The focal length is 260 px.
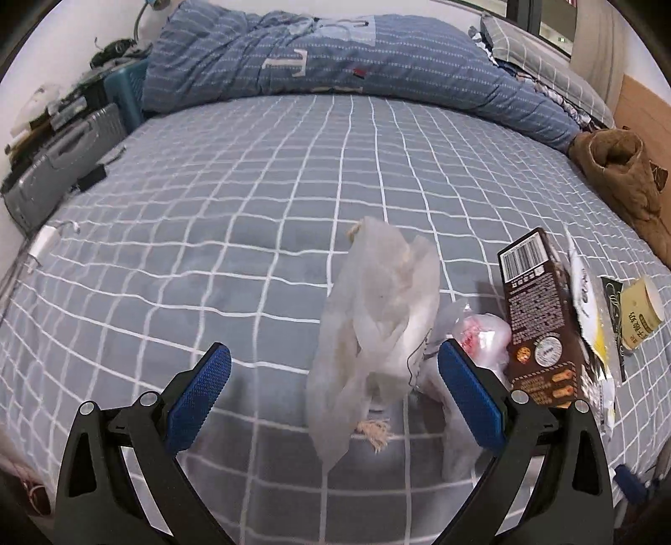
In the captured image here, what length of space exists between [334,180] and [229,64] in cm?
60.5

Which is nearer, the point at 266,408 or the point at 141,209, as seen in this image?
the point at 266,408

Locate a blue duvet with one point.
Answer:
(335, 54)

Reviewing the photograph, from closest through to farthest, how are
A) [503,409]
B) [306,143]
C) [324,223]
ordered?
[503,409] → [324,223] → [306,143]

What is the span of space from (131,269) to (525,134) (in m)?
1.008

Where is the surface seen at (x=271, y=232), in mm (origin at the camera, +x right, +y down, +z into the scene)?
(-56, -40, 230)

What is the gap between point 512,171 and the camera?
0.370m

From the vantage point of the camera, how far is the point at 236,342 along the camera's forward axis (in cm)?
16.2

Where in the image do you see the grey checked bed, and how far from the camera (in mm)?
(251,201), 262 mm

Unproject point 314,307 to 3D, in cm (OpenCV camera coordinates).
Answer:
(-1.3, 2.3, 18.1)

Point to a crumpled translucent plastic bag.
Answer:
(377, 318)

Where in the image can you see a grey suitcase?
(55, 159)

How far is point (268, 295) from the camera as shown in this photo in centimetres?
18.7

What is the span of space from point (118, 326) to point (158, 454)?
180 mm

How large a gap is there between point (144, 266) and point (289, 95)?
0.648 metres

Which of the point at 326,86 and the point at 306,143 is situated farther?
the point at 326,86

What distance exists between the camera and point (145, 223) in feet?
0.794

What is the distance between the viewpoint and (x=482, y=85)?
485 mm

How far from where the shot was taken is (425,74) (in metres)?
0.501

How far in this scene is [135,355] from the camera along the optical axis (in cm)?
14.6

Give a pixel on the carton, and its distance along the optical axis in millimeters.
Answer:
(541, 318), 113 millimeters

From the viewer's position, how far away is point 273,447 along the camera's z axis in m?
0.120
